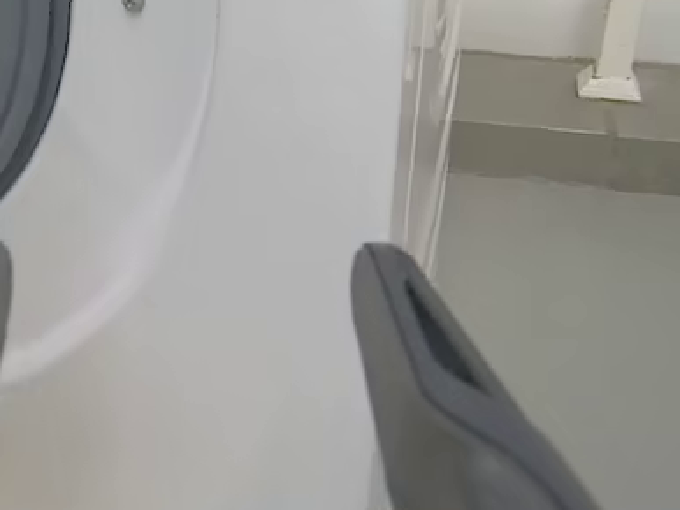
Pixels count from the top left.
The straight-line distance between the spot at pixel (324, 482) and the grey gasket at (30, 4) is 237 mm.
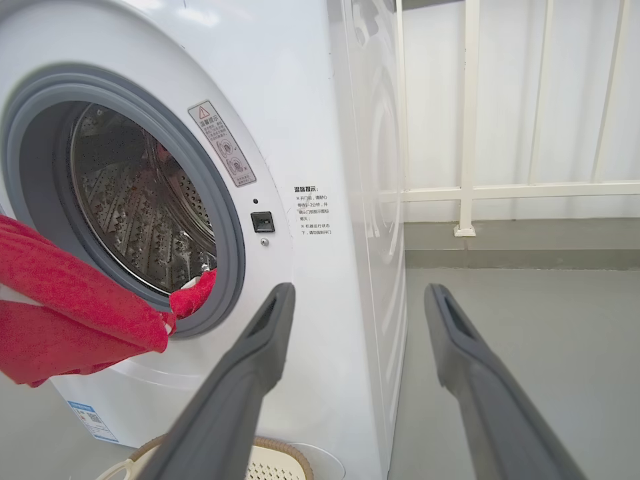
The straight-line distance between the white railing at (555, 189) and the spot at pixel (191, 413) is 1288 mm.
